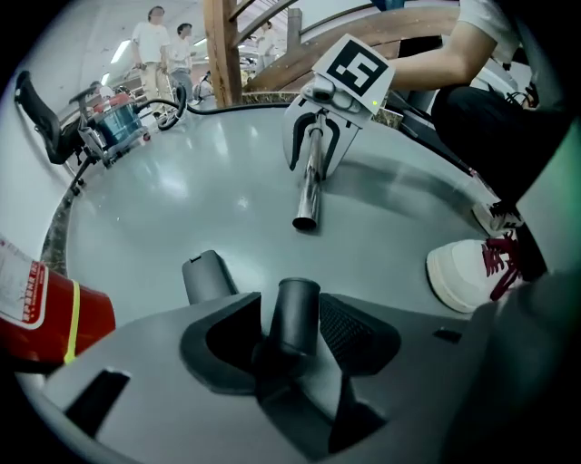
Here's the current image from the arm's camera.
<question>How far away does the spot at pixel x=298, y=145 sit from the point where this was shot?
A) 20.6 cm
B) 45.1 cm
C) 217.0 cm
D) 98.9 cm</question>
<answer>A</answer>
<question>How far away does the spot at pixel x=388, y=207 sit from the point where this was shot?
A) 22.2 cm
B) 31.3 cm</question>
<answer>A</answer>
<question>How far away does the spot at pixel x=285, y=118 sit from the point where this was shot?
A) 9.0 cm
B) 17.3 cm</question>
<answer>B</answer>
